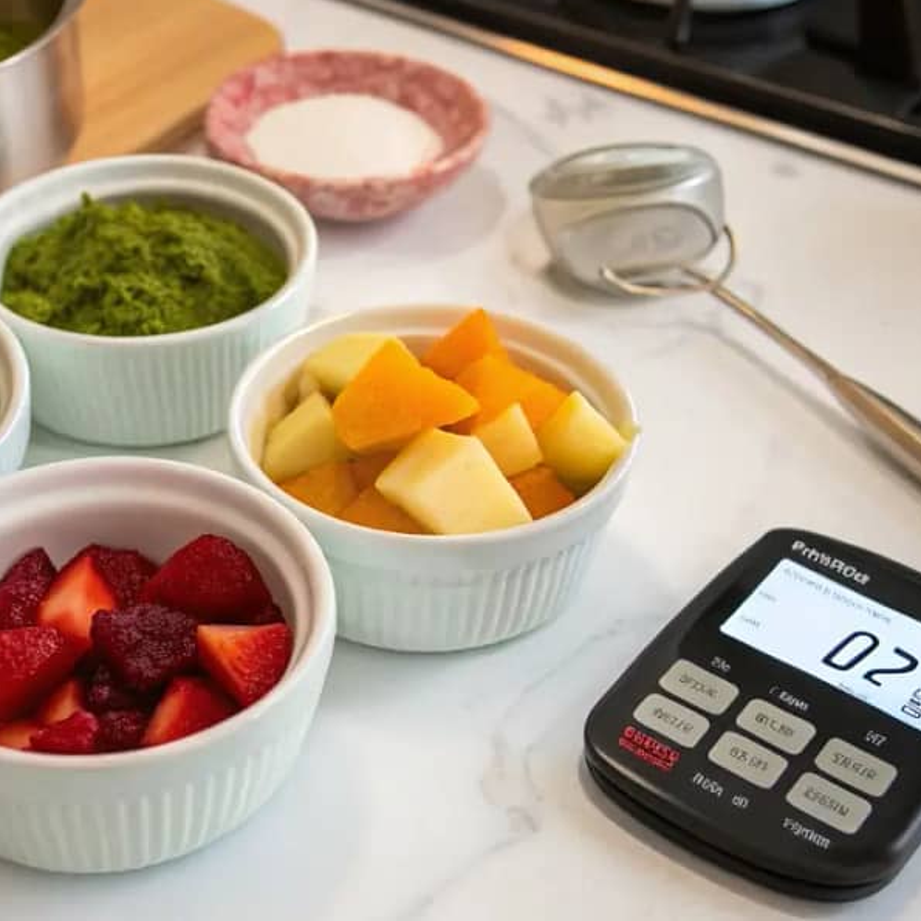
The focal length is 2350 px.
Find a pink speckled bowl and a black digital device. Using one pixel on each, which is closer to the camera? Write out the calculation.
Pink speckled bowl: at (364, 79), depth ≈ 69.9 cm
Black digital device: at (808, 715), depth ≈ 49.4 cm
Compare the depths: 49.4 < 69.9
Answer: black digital device
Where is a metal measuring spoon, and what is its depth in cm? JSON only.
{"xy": [658, 254], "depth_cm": 63.6}
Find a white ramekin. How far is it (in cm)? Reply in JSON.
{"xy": [127, 780], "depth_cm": 45.8}
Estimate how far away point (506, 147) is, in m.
0.701
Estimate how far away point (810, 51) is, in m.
0.715
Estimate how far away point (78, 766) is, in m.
0.456
